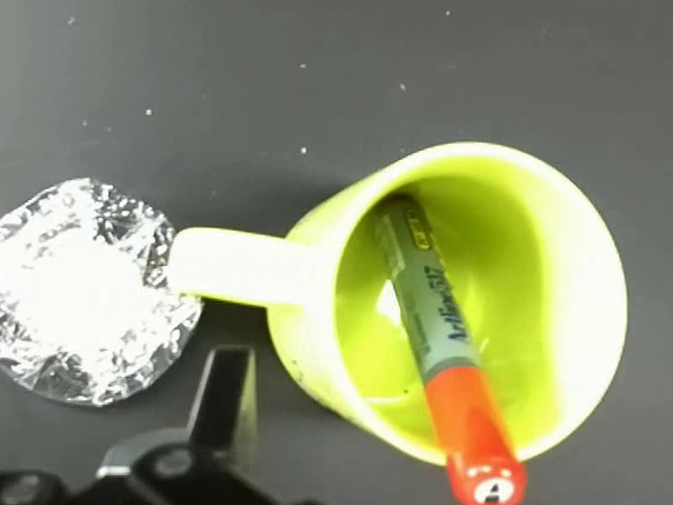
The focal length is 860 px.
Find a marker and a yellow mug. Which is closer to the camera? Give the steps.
Marker: at (484, 467), depth ≈ 20.0 cm
Yellow mug: at (520, 232), depth ≈ 25.9 cm
Comparison: 20.0 < 25.9
Closer to the camera: marker
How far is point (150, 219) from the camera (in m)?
0.28
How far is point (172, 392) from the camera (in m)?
0.30
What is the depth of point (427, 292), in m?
0.25
